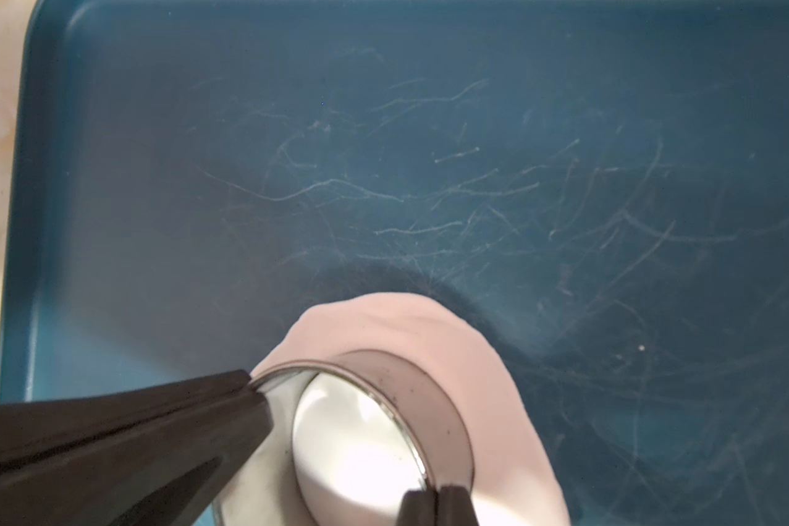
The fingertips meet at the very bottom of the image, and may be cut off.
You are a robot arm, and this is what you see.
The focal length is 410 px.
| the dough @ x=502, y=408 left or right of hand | right |
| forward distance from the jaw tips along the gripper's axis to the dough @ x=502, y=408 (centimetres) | 3 |
